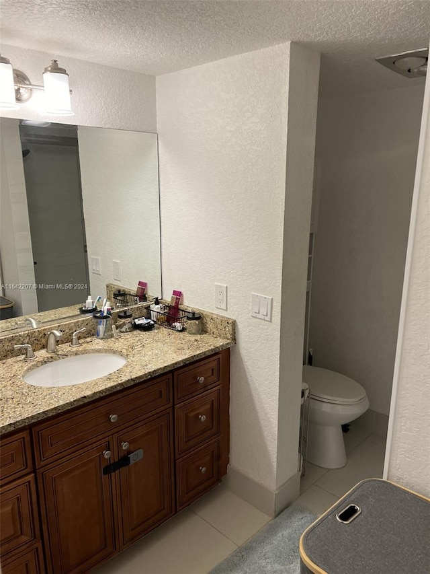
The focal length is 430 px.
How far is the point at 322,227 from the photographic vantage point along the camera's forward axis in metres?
2.90

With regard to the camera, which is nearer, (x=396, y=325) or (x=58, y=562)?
(x=58, y=562)

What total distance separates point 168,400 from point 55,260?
32.9 inches

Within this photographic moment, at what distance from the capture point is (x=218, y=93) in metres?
1.95

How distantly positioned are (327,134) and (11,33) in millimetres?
1925

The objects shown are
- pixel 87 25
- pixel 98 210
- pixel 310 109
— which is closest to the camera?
pixel 87 25

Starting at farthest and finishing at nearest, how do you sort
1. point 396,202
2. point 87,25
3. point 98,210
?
1. point 396,202
2. point 98,210
3. point 87,25

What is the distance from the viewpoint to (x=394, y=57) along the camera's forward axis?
71.8 inches

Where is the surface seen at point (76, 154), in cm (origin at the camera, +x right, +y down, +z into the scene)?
(-64, -62, 200)

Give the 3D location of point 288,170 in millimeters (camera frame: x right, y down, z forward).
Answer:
(304, -481, 1775)

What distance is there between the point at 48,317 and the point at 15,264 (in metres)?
0.29

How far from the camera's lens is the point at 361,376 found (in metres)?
2.89

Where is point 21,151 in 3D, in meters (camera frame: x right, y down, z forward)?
(-0.82, -0.57, 1.82)

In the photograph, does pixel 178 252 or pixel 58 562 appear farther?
pixel 178 252

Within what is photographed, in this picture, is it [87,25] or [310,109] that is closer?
[87,25]

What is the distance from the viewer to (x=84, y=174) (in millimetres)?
2078

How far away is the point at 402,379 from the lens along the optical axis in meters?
1.23

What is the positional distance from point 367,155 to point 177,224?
1.29 metres

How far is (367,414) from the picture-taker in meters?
2.88

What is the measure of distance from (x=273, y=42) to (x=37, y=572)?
215 cm

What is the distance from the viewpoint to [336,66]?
1987mm

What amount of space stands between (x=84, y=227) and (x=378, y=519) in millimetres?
1705

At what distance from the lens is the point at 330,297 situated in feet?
9.68
